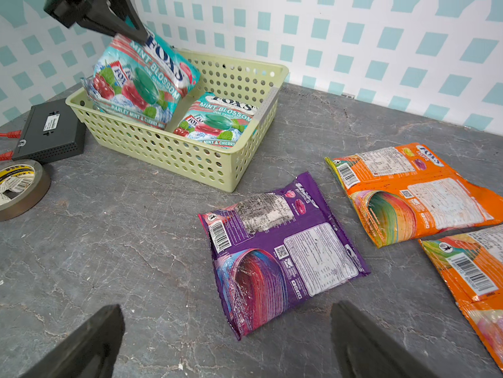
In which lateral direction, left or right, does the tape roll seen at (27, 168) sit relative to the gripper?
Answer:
left
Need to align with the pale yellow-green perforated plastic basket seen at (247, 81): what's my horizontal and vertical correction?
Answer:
36 millimetres right, 77 millimetres up
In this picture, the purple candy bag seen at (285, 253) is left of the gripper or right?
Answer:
right
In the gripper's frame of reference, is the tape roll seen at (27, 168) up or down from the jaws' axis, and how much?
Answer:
39 millimetres down
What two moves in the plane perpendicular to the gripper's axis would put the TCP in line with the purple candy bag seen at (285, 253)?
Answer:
62 millimetres right, 72 millimetres down
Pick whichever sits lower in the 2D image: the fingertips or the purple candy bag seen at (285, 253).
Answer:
the fingertips
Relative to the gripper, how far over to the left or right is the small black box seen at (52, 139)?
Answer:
305 millimetres left
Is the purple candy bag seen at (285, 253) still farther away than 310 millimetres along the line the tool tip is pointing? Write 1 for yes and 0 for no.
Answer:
0
